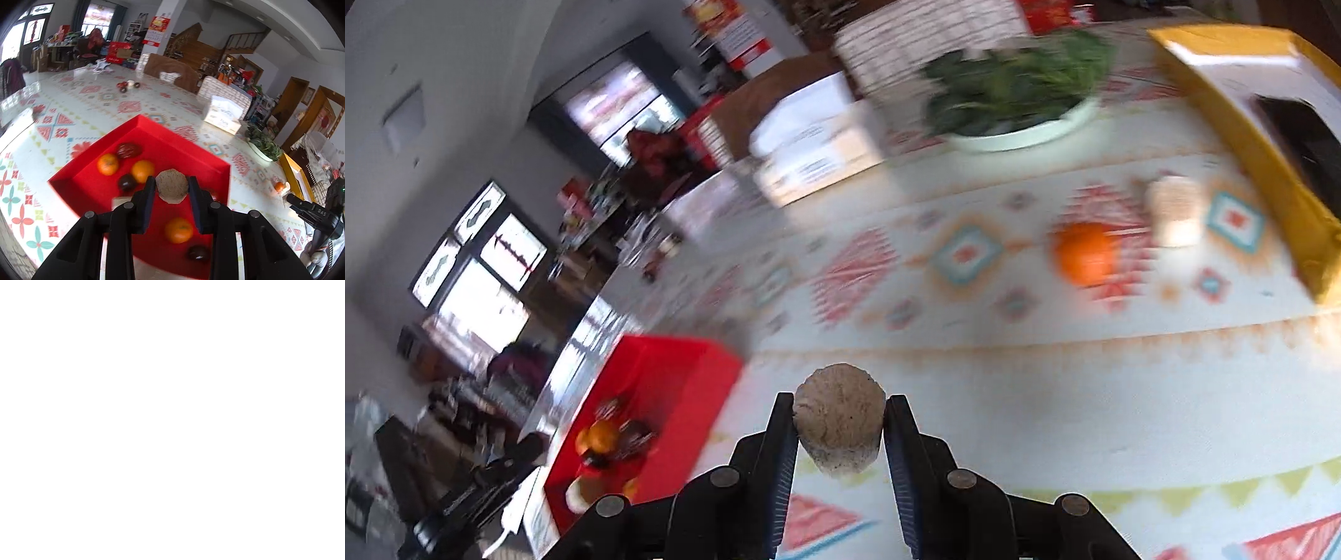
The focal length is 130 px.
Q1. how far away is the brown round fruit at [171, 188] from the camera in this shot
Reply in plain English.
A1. The camera is separated from the brown round fruit at [171, 188] by 108 mm.

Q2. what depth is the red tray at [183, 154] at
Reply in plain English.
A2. From the viewpoint of this photo, the red tray at [183, 154] is 287 mm away.

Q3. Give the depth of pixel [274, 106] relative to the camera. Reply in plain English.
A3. The distance from the camera to pixel [274, 106] comes out to 2936 mm.

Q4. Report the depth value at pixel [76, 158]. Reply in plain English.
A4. The estimated depth of pixel [76, 158] from the camera is 153 mm.

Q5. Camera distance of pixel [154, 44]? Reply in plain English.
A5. In camera coordinates, pixel [154, 44] has a depth of 1974 mm.

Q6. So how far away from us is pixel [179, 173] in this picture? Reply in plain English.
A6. The camera sees pixel [179, 173] at a depth of 121 mm.

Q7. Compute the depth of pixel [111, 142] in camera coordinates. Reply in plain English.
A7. The image puts pixel [111, 142] at a depth of 231 mm.

